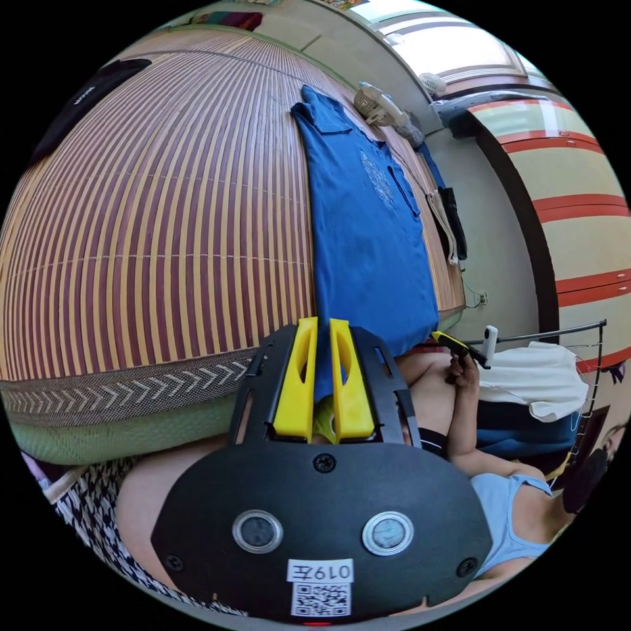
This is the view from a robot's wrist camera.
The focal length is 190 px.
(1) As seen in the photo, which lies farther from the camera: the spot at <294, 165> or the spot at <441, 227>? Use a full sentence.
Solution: Of the spot at <294, 165> and the spot at <441, 227>, the more remote from the camera is the spot at <441, 227>.
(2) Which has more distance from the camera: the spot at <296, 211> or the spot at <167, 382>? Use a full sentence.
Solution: Checking the spot at <167, 382> against the spot at <296, 211>, the farther from the camera turns out to be the spot at <296, 211>.
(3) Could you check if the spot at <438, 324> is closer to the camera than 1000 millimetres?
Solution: Yes
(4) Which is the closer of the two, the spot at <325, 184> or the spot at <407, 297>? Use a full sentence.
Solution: For the spot at <325, 184> versus the spot at <407, 297>, closer to the camera is the spot at <325, 184>.
